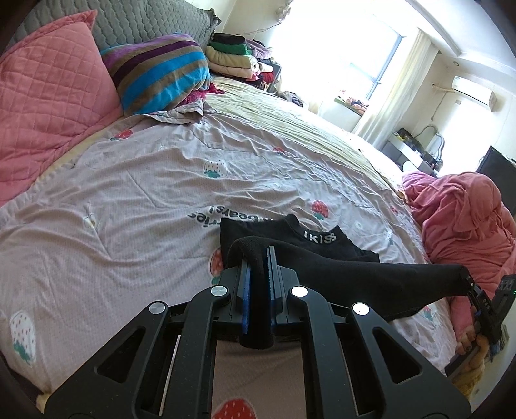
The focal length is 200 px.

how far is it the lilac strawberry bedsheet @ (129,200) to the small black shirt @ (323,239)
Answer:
397 millimeters.
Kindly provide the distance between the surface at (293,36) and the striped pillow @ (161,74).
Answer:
2405 millimeters.
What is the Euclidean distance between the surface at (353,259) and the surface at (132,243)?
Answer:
432 millimeters.
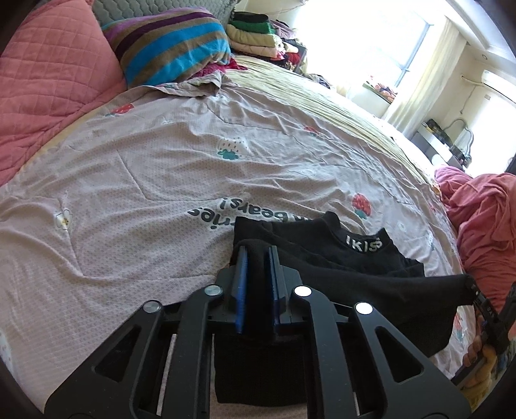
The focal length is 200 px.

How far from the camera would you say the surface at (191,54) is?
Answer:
461 millimeters.
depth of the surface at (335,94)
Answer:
1211 millimeters.
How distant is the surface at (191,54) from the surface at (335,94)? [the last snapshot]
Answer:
1127 millimeters.
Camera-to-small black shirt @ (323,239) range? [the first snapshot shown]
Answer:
416 millimeters.
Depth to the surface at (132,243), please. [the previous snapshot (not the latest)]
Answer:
252 millimeters.
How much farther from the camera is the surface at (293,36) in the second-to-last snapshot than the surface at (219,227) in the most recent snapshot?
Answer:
1649 millimeters.
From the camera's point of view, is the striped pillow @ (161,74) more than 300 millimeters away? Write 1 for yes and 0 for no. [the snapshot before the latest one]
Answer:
1
